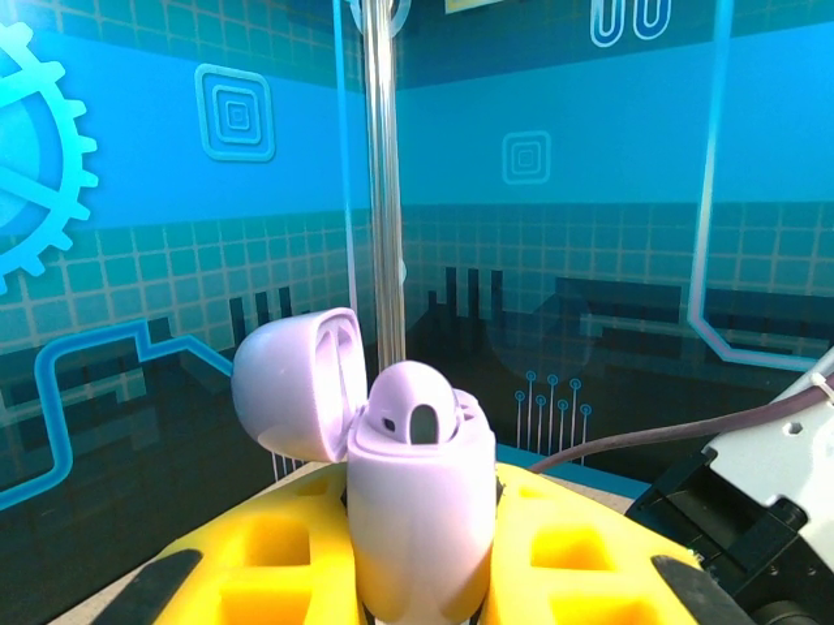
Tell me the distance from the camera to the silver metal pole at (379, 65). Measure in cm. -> 84 centimetres
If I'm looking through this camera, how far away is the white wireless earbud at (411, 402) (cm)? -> 6 centimetres
